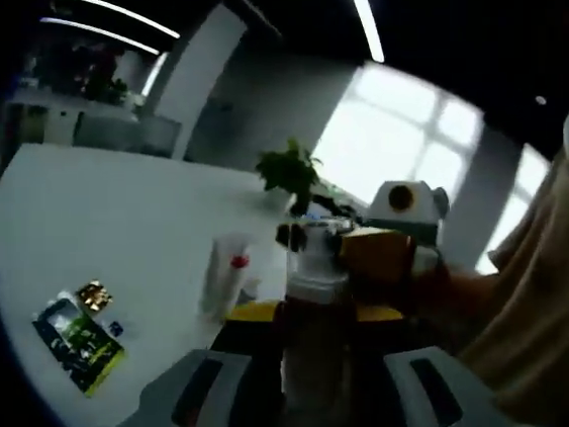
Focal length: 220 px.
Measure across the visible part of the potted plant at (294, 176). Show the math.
Actual span: about 32.5 cm
Endpoints: (266, 151), (310, 191)
Span in the image = sqrt((310 - 266)^2 + (191 - 151)^2) = 59 px
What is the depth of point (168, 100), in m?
1.933
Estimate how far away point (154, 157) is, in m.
0.924
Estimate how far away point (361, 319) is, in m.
0.084
